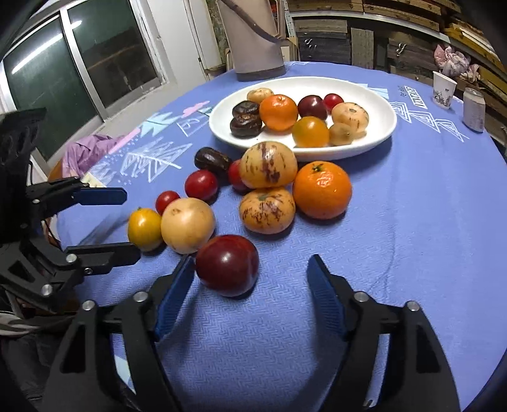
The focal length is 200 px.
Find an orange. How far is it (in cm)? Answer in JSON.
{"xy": [322, 190], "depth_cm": 12.5}
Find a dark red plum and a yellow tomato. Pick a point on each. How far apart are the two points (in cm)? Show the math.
Dark red plum: pixel (227, 265), depth ≈ 10.6 cm
Yellow tomato: pixel (144, 227), depth ≈ 14.3 cm
Difference in the image plane ≈ 7.5 cm
Depth difference = 14.3 − 10.6 = 3.7 cm
Total distance = √(difference in the image plane² + depth difference²) = √(7.5² + 3.7²) = 8.4 cm
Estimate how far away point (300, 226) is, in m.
0.148
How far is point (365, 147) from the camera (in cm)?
14.6
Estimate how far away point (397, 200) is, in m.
0.139
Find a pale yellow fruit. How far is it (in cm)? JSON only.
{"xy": [187, 224], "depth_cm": 13.3}
